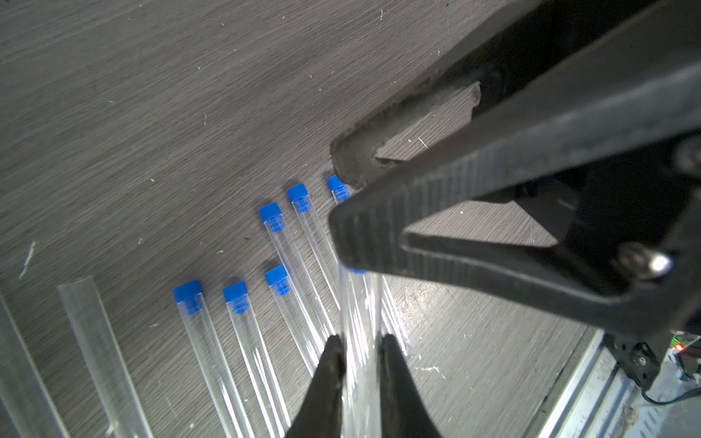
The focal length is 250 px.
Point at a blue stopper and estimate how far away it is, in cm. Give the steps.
Pixel: (234, 292)
Edge pixels: (232, 285), (243, 312)
Apparent span = √((243 − 232)² + (312 − 285)²) = 29 px
True span ≈ 2.1 cm
Depth = focal length × true span / apparent span = 250 × 2.1 / 29 = 18.1 cm
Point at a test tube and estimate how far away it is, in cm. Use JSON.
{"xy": [188, 292], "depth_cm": 17.8}
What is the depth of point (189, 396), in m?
0.17
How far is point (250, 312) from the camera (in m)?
0.19
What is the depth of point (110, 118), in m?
0.18
